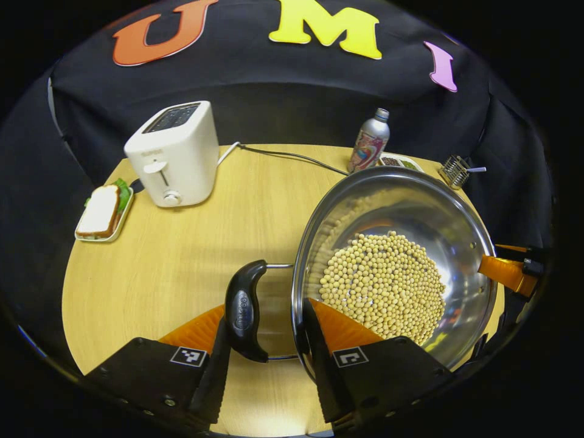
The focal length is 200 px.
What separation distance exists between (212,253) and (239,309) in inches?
4.98

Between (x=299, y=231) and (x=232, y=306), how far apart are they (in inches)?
6.18

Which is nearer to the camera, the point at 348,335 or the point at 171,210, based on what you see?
the point at 348,335

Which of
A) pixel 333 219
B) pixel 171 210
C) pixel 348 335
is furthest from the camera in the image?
pixel 171 210

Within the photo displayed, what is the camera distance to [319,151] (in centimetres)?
37.2

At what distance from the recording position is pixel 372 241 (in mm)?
217

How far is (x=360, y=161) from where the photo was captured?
1.036 ft

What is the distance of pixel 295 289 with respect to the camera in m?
0.119

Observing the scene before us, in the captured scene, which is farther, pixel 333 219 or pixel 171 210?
pixel 171 210

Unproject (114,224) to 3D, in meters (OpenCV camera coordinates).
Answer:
(-0.248, 0.007, 0.187)

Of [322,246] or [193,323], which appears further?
[322,246]

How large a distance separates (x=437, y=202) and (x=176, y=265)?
0.330 meters

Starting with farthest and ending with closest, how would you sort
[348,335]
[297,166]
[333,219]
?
[297,166], [333,219], [348,335]

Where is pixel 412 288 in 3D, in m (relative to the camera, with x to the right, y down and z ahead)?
(0.151, 0.095, 0.192)

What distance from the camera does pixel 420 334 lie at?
0.507ft

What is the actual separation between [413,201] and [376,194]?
0.188 feet

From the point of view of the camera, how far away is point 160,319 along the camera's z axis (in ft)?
0.494

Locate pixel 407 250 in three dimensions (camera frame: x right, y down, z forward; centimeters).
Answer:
(15.1, 4.5, 21.9)

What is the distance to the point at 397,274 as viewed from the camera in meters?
0.200

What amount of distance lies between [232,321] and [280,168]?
28.2 centimetres

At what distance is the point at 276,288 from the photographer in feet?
0.658

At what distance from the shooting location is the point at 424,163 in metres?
0.423

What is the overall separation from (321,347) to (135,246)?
0.256 metres
